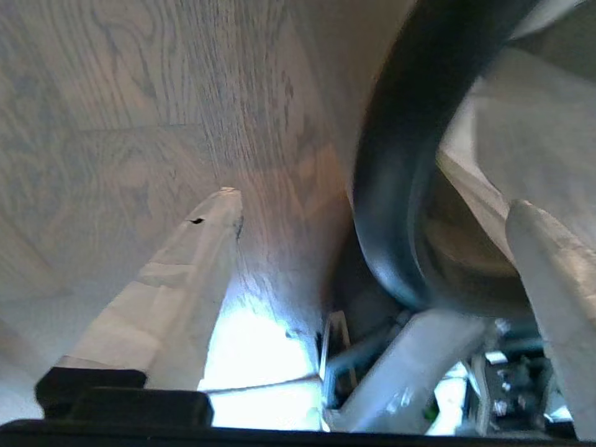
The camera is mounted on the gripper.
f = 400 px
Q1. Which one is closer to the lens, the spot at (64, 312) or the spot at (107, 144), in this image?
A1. the spot at (107, 144)

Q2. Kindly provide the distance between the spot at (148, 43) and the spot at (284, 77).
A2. about 0.136 meters

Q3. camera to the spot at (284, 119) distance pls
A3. about 0.483 meters

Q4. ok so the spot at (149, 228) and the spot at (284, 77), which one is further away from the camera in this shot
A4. the spot at (149, 228)

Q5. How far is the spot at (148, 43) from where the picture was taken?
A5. about 0.407 meters

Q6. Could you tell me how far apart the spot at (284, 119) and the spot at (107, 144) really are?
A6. about 0.203 meters

